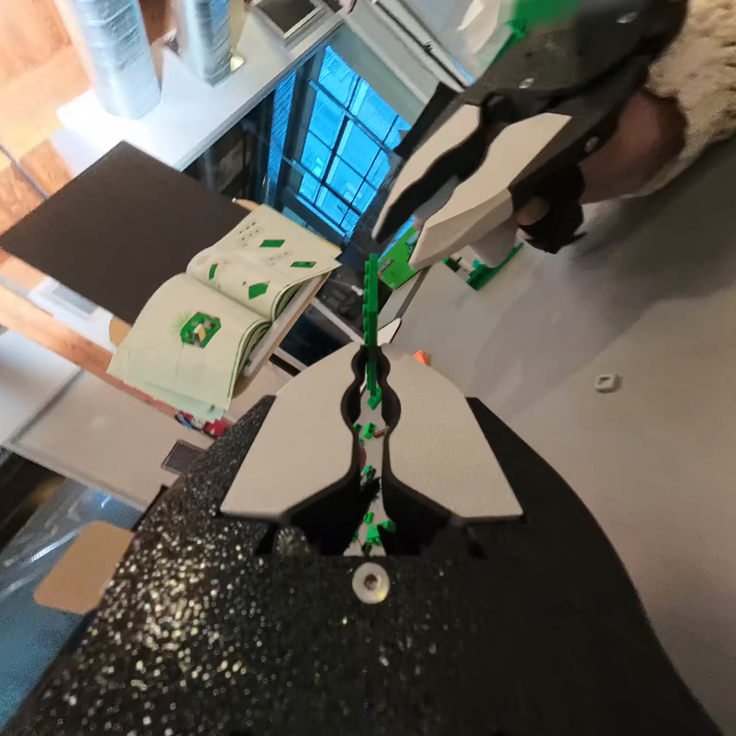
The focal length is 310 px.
Between the flat green lego plate located at [372, 303] and the grey table located at [557, 438], the more distant from the lens is the grey table.
Comparing the open instruction booklet located at [223, 318] with the spot at [73, 29], the nearer to the camera is the open instruction booklet located at [223, 318].
In this photo, of the spot at [431, 78] and the spot at [33, 512], the more distant one is the spot at [431, 78].
The distance from the camera to the spot at [381, 237] exceeds that to the spot at [93, 626] by 148 mm.
Of the two, the spot at [527, 450] and the spot at [222, 246], the farther is the spot at [222, 246].
